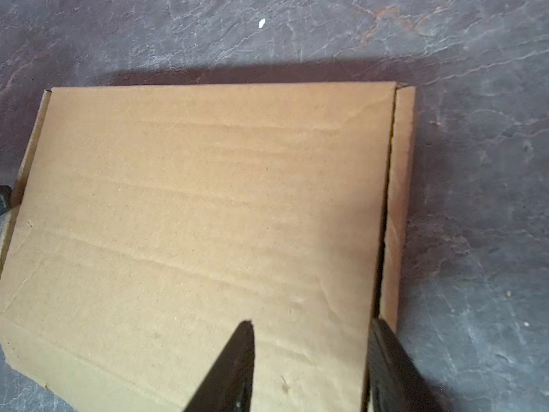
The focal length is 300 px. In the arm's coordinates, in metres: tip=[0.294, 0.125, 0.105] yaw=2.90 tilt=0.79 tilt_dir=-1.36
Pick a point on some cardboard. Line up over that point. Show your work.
Cardboard: pixel (199, 215)
Where the gripper would land: (339, 313)
Gap right in the picture ~ -0.076 m
Gap up in the picture ~ 0.041 m
Picture right, in the arm's axes = (cos(yaw), sin(yaw)) = (cos(2.90), sin(2.90)) = (-0.971, 0.239)
Picture up, in the arm's axes = (-sin(yaw), cos(yaw)) = (-0.239, -0.971)
Move = gap right * picture right + gap up * picture up = -0.076 * (-0.971, 0.239) + 0.041 * (-0.239, -0.971) = (0.064, -0.058) m
New position = tip + move = (0.294, 0.125) + (0.064, -0.058) = (0.358, 0.067) m
Length of the move = sqrt(0.064**2 + (-0.058)**2) = 0.086 m
Lined up already (within 0.02 m)? 0.086 >= 0.02, so no
